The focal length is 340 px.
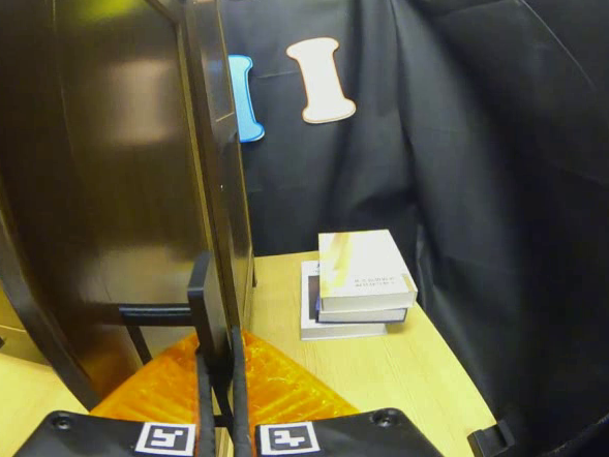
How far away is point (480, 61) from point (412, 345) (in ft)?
2.391

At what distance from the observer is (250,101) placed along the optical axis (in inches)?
35.72

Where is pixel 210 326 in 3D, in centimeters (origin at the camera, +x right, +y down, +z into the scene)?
(-3.2, 4.1, 11.2)

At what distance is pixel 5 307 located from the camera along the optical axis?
377mm

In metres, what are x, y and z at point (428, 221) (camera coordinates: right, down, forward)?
(0.393, -0.014, 0.995)

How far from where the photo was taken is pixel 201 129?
301mm

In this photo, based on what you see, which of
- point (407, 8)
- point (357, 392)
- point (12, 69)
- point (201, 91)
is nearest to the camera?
point (12, 69)

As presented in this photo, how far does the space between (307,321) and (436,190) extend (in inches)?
23.43

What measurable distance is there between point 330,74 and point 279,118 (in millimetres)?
234

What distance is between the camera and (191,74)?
27.6 cm

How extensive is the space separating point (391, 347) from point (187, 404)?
544 mm

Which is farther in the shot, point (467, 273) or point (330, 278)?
point (467, 273)

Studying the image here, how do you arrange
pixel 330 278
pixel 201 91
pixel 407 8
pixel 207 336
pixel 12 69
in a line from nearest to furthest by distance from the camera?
pixel 12 69
pixel 207 336
pixel 201 91
pixel 330 278
pixel 407 8

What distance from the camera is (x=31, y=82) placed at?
0.071 m

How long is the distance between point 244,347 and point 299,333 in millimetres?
520

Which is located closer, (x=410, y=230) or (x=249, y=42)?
(x=249, y=42)

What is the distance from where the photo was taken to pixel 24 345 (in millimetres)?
492

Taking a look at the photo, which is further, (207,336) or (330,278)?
(330,278)

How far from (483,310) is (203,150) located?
88.6 cm

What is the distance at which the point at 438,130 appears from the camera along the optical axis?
0.873 m

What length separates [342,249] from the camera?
28.43 inches

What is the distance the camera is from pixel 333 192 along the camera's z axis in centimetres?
107.1

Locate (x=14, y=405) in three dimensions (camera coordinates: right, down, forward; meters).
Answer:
(-0.461, 0.391, 0.332)
